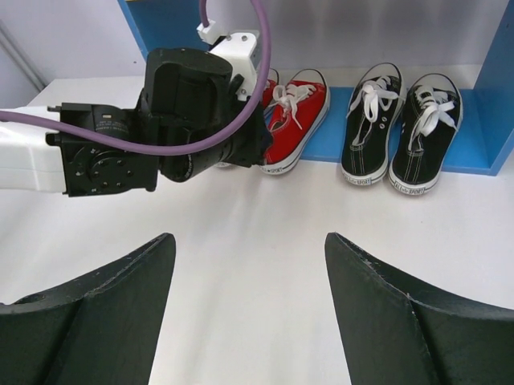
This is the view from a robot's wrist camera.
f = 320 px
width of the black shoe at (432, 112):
6.9 cm
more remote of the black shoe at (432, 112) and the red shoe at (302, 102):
The red shoe
